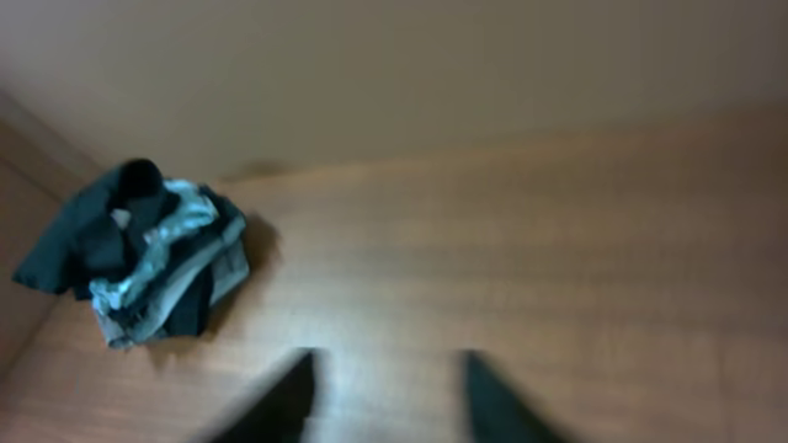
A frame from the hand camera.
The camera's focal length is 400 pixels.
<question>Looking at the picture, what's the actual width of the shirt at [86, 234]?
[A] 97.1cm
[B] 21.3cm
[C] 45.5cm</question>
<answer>B</answer>
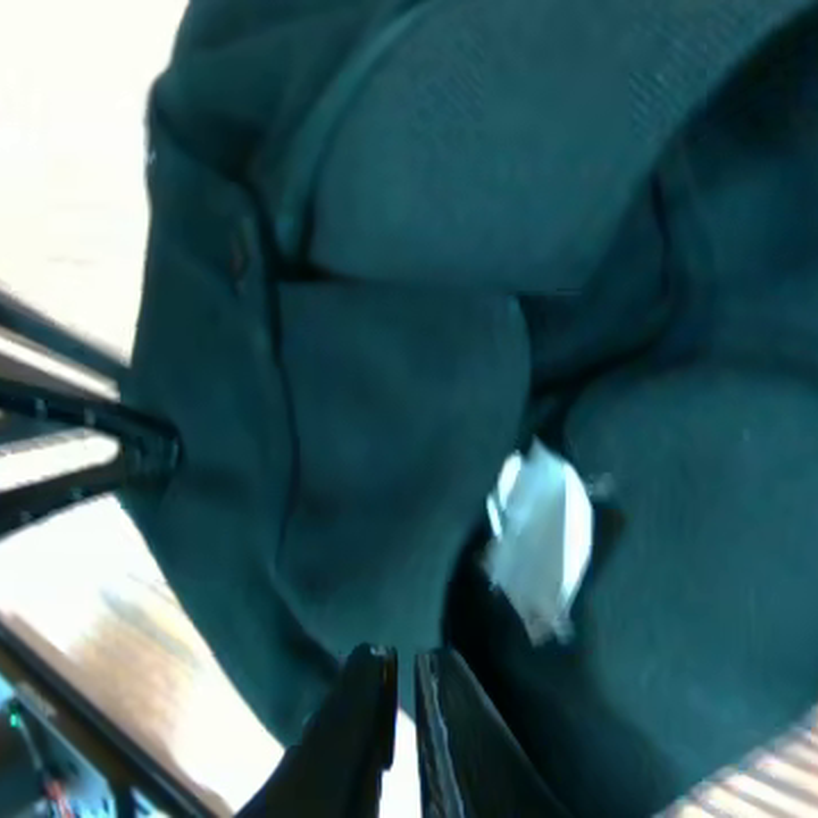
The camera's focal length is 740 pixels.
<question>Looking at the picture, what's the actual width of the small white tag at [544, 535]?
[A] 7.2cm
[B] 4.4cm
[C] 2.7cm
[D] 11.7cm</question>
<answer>C</answer>
